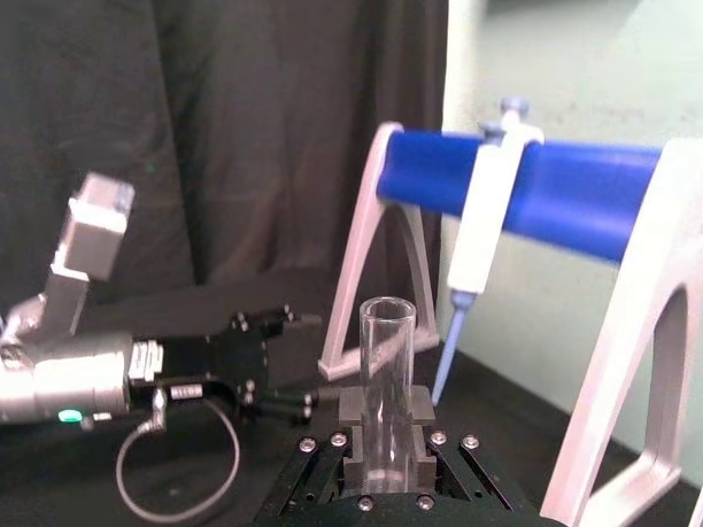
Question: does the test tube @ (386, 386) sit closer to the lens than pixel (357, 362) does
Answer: Yep

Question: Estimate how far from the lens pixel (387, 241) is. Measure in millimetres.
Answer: 937

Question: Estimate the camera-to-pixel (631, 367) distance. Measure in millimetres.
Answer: 260

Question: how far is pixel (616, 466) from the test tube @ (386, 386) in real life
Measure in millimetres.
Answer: 371

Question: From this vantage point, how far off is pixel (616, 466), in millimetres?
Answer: 400

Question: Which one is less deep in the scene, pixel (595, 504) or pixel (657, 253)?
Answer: pixel (657, 253)

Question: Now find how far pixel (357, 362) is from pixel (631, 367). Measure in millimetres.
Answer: 322

